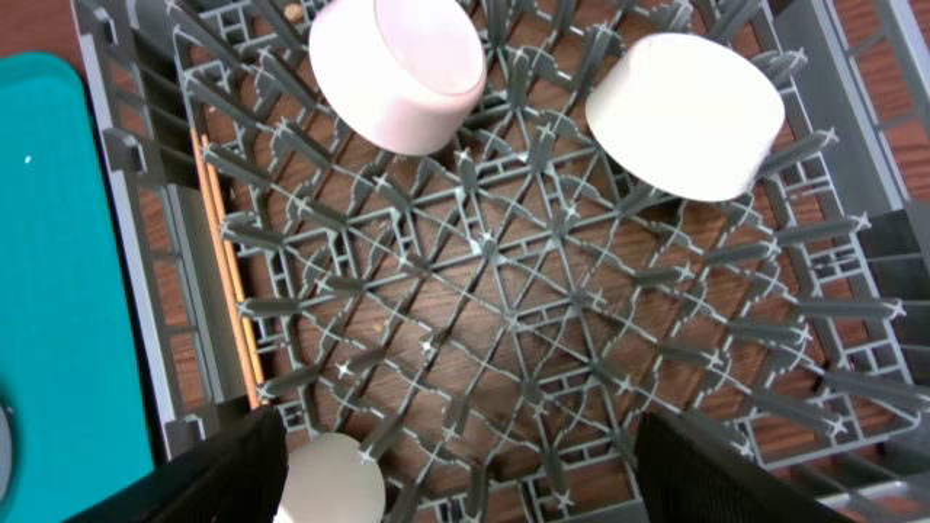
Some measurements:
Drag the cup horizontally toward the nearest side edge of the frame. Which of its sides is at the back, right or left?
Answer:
left
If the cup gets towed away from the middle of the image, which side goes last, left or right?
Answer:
left
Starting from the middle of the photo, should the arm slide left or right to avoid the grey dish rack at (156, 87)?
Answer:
right
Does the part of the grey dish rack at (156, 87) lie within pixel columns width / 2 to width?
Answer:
no
